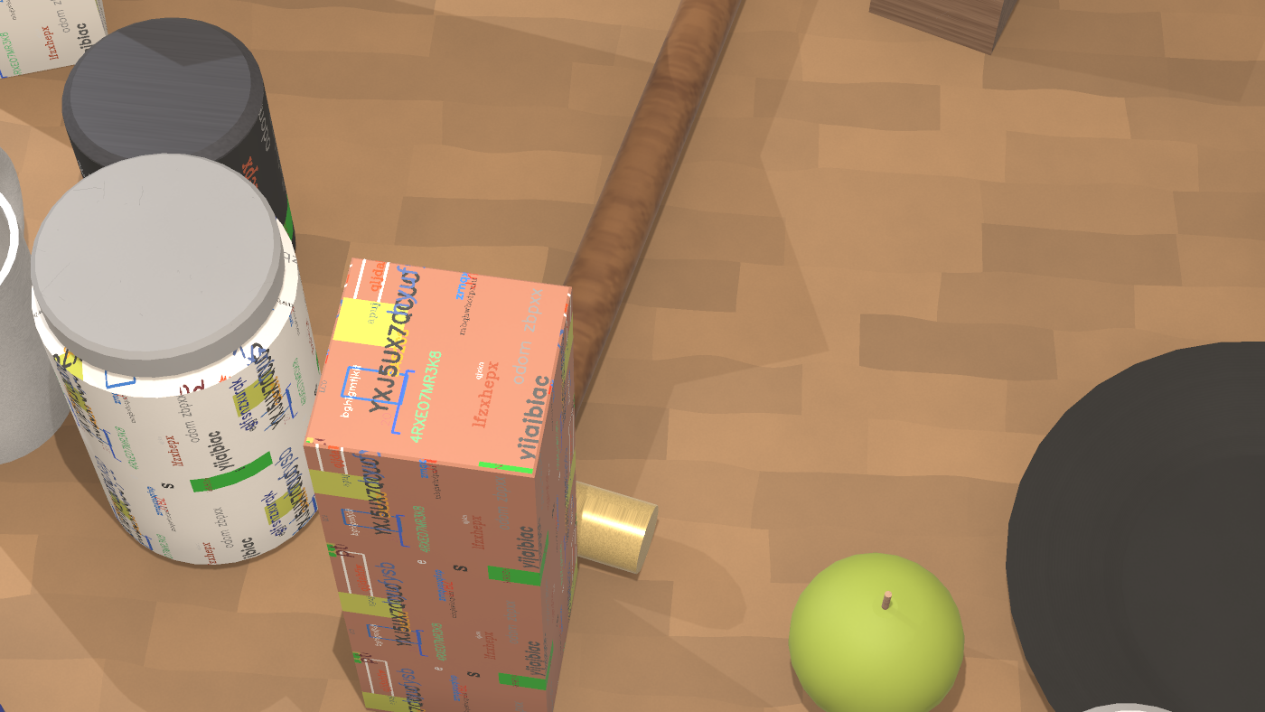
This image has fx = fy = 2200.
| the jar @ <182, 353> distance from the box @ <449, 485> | 12.0 cm |
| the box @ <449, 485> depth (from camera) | 63.7 cm |
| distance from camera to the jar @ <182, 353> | 70.4 cm |
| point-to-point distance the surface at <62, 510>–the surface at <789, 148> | 33.4 cm |
